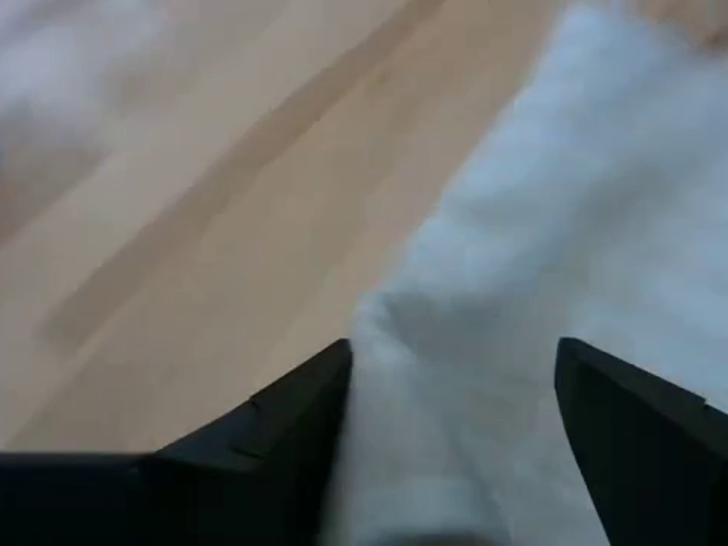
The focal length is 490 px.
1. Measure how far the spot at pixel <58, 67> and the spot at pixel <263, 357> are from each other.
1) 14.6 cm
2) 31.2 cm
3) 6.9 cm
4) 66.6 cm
1
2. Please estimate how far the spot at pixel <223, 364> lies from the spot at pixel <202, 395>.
1.0 cm
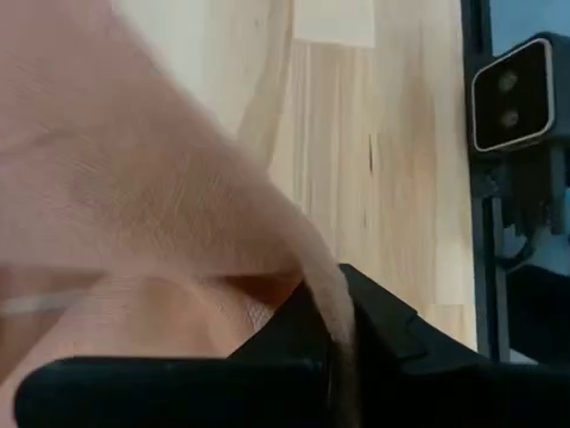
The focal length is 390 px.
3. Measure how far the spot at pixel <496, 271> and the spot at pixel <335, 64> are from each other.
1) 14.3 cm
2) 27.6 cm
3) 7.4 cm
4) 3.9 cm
1
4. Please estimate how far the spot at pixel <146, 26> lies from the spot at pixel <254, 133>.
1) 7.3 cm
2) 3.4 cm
1
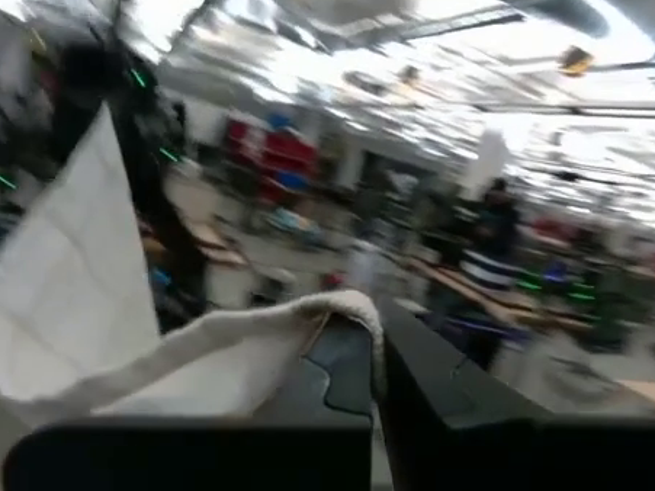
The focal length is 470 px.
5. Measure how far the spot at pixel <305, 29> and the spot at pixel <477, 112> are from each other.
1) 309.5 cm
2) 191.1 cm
2
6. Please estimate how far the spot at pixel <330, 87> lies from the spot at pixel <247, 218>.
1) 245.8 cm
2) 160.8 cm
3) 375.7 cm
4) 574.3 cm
2
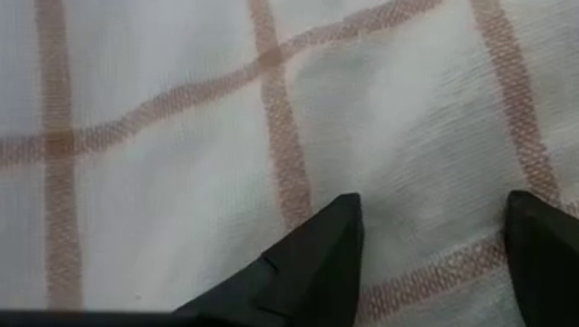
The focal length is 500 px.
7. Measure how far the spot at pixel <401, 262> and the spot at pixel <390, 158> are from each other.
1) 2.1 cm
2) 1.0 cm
1
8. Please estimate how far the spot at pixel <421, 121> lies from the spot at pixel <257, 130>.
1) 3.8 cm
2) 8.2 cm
1
